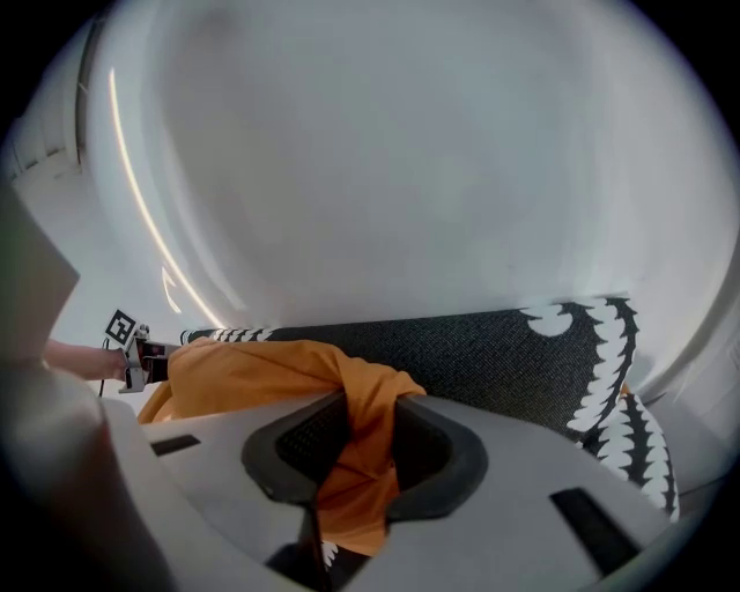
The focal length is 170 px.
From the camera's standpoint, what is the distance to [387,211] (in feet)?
0.40

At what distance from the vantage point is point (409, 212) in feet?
0.38

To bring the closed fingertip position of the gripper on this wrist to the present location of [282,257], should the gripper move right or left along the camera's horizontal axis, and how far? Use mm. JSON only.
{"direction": "left", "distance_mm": 89}

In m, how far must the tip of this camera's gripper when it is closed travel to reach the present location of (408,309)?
0.09

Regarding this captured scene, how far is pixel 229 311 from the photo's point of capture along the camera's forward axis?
296 mm

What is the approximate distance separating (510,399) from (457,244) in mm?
141

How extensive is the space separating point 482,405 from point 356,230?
0.19m

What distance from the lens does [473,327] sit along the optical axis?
14.2cm

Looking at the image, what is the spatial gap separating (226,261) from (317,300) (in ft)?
0.52

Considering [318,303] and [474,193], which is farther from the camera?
[318,303]

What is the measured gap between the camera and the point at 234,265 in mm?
208

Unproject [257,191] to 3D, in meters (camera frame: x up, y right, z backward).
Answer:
(0.106, -0.109, -0.134)

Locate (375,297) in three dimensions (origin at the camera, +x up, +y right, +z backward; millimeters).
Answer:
(4, 4, -173)

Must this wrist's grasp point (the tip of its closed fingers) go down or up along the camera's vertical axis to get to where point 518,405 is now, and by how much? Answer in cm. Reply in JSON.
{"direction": "down", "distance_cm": 3.8}

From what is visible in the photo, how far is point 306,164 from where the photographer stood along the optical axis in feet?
0.37

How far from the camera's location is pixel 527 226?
95 mm

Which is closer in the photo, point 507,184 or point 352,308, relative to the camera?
point 507,184

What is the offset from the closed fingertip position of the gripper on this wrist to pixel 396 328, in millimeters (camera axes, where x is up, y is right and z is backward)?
(26, 32, -68)

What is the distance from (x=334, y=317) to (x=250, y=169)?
180mm

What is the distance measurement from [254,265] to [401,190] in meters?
0.19

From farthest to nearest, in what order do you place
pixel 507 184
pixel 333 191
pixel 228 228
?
pixel 228 228 > pixel 333 191 > pixel 507 184

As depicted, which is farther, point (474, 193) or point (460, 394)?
point (460, 394)

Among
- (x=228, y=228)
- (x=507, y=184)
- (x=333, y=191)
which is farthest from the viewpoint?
(x=228, y=228)

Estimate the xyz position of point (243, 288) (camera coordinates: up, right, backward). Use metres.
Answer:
(0.021, -0.194, -0.233)

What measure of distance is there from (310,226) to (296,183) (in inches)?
1.52

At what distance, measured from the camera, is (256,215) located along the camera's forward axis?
15.1cm

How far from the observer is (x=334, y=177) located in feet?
0.38
